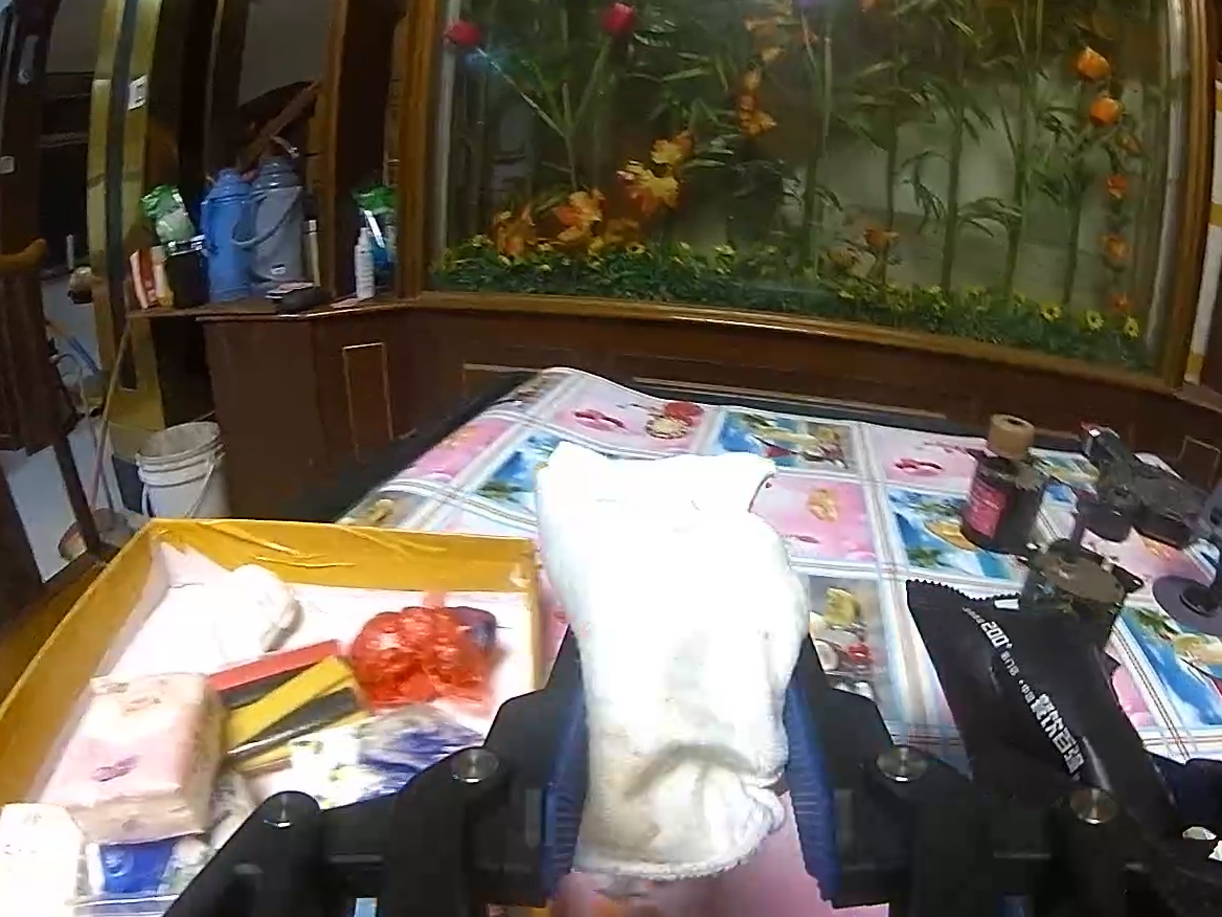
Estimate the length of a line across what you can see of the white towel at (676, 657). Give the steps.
True span ≈ 3.8 cm
Endpoints: (581, 667), (801, 644)
Apparent span = √((801 − 581)² + (667 − 644)²) = 221 px
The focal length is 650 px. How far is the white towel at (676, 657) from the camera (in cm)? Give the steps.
Distance from the camera = focal length × true span / apparent span = 650 × 3.8 / 221 = 11.2 cm
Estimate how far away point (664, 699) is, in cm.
9.7
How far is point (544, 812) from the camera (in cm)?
7.2
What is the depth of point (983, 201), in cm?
123.4
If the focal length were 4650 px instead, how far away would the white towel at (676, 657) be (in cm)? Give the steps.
Distance from the camera = focal length × true span / apparent span = 4650 × 3.8 / 221 = 80.0 cm
